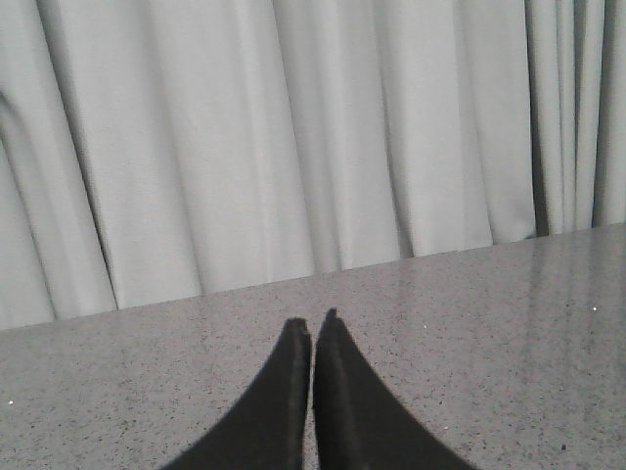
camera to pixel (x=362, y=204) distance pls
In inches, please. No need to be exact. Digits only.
27
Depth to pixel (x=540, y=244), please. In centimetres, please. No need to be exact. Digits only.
73
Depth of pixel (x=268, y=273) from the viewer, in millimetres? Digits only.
668
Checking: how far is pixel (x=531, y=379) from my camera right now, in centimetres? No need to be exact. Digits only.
41
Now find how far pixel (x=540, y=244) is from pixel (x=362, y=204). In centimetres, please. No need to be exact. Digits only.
28
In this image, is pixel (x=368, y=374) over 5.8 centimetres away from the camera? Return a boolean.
True
